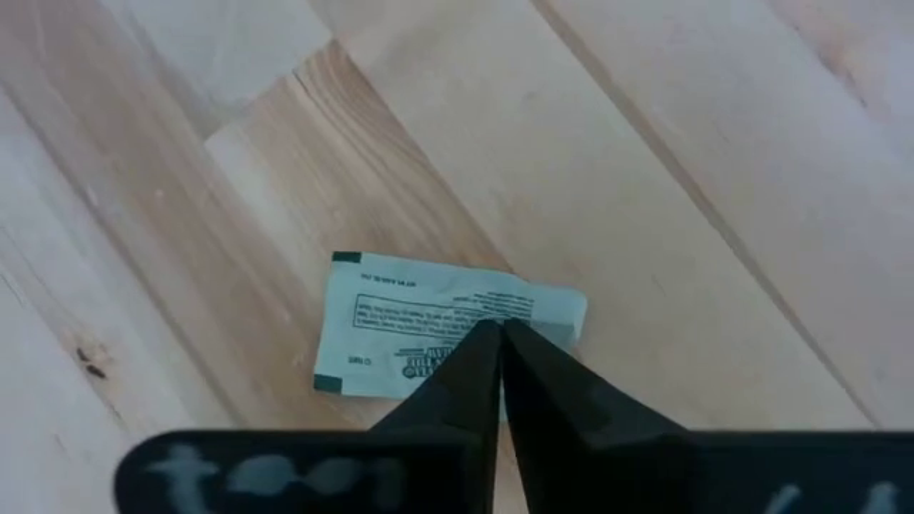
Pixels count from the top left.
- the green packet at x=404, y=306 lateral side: Left.
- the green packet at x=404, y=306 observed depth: 4 inches.
